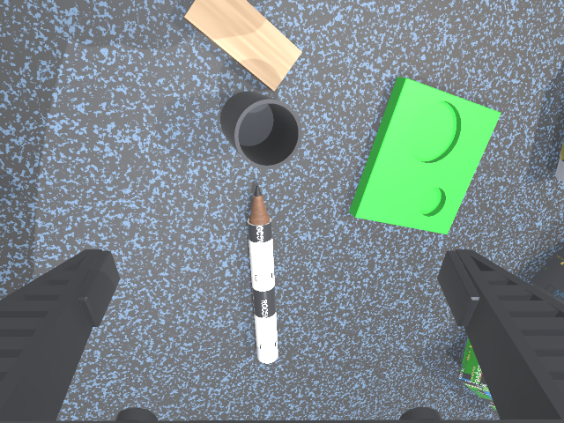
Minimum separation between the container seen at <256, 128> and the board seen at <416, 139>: 7.2 centimeters
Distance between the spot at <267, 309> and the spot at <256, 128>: 12.4 centimeters
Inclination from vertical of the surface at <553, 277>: 0 deg
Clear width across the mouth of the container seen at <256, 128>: 3.1 centimeters
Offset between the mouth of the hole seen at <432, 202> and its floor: 0.5 centimeters
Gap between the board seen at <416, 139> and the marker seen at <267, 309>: 6.0 centimeters
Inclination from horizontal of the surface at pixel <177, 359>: 0 deg
